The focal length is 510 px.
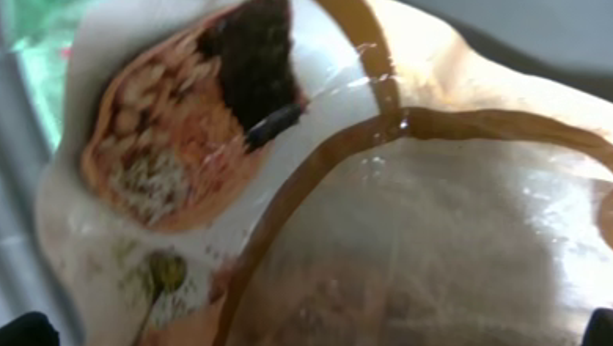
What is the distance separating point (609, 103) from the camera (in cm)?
11.8

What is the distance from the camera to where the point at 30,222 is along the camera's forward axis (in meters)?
0.135

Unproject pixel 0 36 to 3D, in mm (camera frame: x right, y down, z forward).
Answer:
(-75, -33, 123)

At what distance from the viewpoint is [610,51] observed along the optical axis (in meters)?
0.123

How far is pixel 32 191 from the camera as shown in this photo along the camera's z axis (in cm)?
13.3

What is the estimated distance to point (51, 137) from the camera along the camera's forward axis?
130 millimetres

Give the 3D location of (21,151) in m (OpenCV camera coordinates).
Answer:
(-0.074, -0.006, 0.131)

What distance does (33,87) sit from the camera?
0.127 m

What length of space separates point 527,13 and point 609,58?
23 millimetres

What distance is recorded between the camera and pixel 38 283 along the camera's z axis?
13.8 centimetres

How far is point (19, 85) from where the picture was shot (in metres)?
0.127

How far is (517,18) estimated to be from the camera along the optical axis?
12.1 centimetres

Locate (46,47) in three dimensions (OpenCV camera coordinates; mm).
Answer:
(-64, -31, 123)
